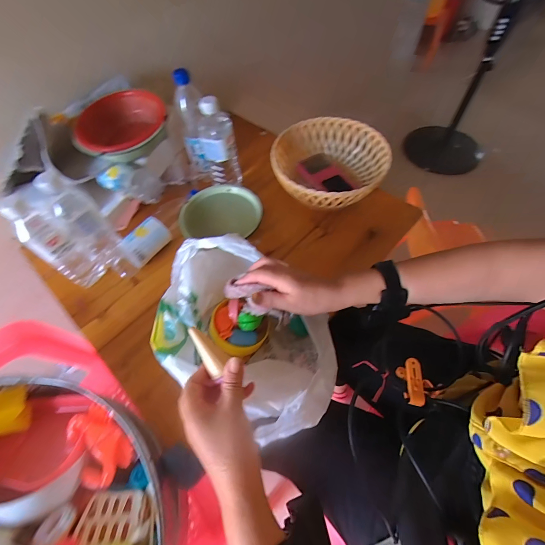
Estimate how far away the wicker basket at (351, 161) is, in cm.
66.8
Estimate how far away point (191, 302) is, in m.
0.387
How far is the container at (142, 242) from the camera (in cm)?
60.6
